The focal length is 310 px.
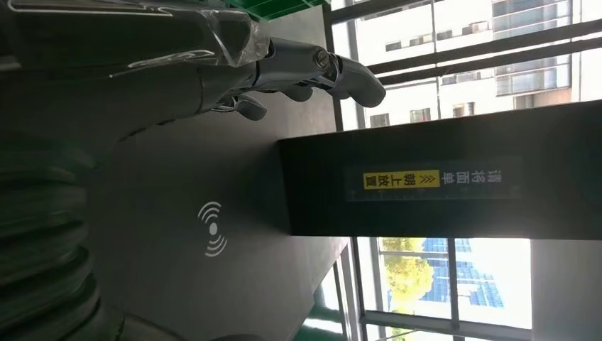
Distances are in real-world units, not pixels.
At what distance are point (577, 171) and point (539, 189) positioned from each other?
3.8 cm

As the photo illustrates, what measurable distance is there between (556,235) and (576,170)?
76mm

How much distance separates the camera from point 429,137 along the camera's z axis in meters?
0.372

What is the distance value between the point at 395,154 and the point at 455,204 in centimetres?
9.5

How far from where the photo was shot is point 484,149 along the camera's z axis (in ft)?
1.154

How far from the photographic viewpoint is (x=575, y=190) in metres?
0.328

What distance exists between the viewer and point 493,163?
13.81 inches

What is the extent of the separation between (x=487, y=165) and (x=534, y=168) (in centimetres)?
4.6

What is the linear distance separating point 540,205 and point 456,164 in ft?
0.326

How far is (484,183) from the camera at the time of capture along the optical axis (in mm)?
358

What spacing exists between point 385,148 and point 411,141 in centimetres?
3.2

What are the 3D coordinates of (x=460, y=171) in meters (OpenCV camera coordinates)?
(0.189, -0.002, 0.365)

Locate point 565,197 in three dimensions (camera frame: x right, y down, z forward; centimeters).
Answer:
(28.8, 2.7, 33.2)

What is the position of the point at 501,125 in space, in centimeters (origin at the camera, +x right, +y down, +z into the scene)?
(22.4, -5.4, 34.1)

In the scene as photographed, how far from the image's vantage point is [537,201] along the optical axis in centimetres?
34.1

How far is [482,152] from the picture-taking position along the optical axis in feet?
1.158

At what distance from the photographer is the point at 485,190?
1.175ft

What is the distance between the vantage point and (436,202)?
0.382m
